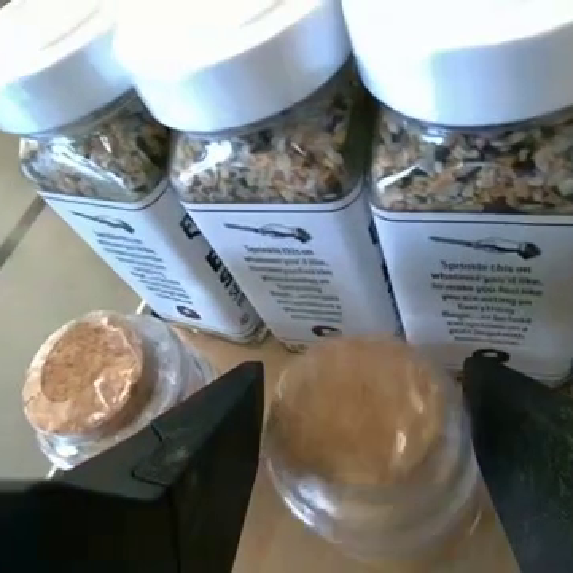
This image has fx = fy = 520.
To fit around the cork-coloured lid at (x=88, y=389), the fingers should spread 2.7 cm.
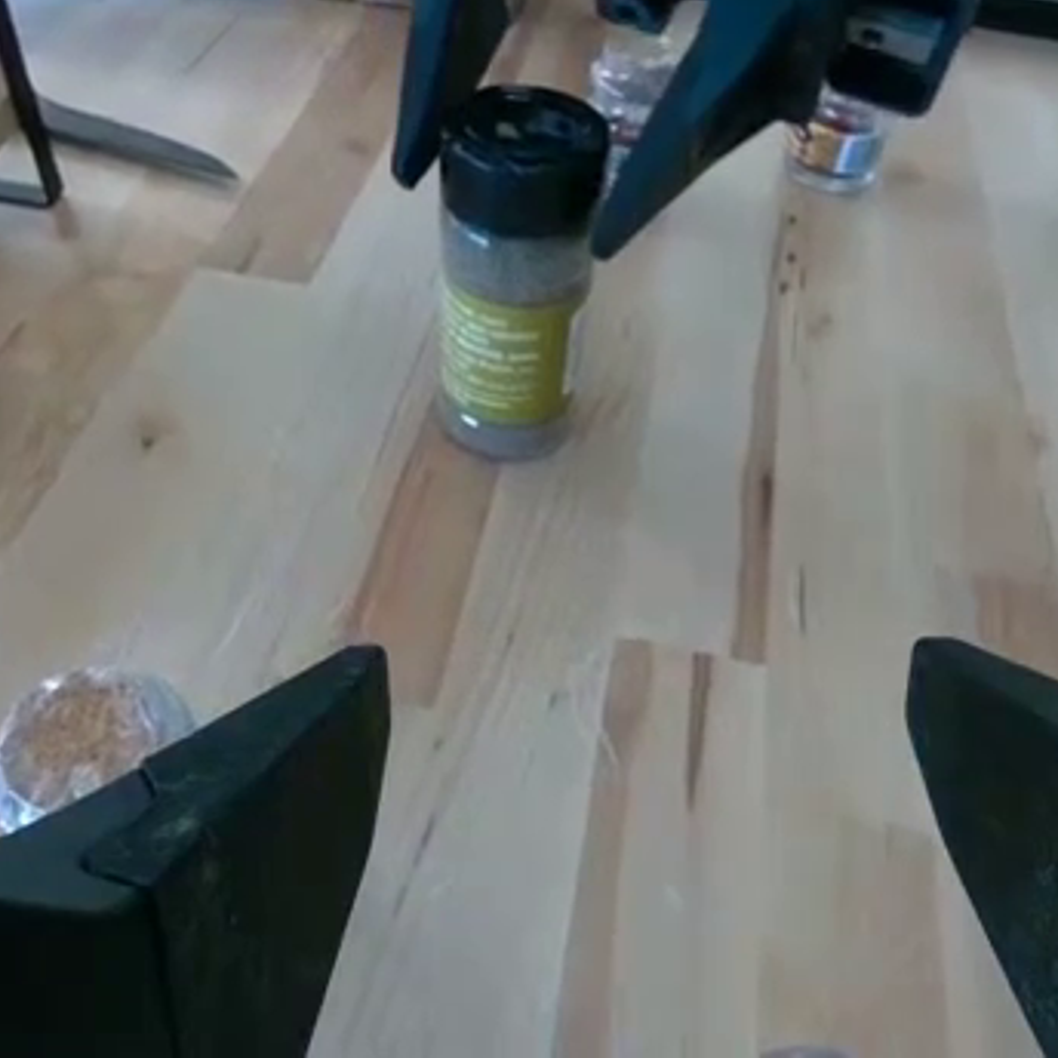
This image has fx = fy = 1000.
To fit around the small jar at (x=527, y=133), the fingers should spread 4.1 cm.
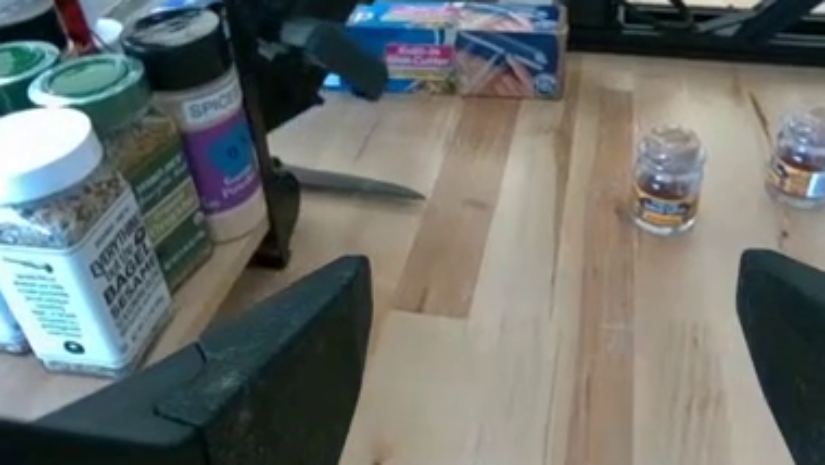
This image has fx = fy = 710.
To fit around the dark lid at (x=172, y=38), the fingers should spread 3.9 cm.
